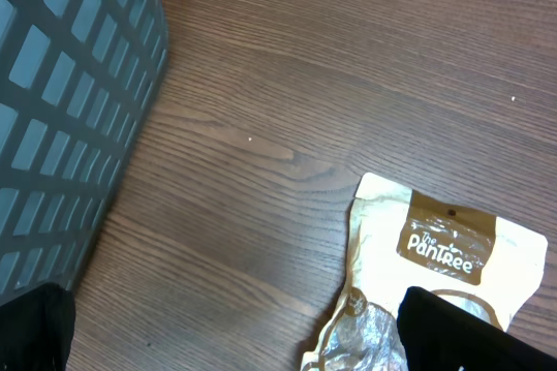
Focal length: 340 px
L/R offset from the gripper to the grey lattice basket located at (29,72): Left: 9 centimetres
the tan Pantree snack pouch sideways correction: Right: 17 centimetres
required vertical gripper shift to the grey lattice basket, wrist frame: Up: 5 centimetres
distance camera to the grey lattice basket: 15 centimetres
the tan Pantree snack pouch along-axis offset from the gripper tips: 15 centimetres
